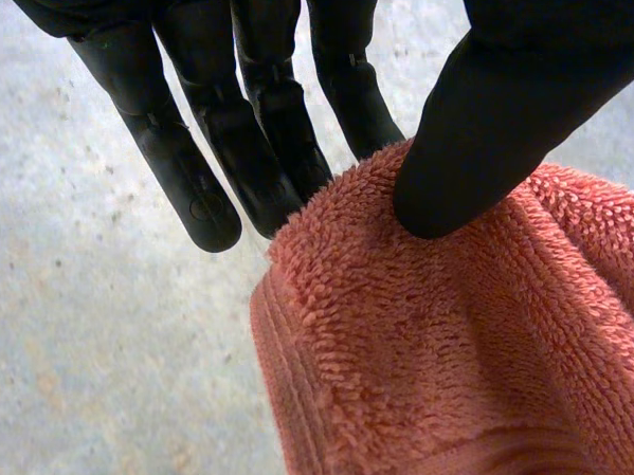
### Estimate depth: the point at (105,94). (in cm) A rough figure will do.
about 73 centimetres

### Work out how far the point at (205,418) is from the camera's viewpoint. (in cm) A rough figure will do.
about 57 centimetres

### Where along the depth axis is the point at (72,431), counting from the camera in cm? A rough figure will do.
about 54 centimetres

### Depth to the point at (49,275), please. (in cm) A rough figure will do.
about 61 centimetres

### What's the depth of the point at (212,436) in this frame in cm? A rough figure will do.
about 56 centimetres

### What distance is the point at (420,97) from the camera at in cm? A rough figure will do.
about 84 centimetres

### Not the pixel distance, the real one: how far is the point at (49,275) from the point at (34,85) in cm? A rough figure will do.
about 35 centimetres

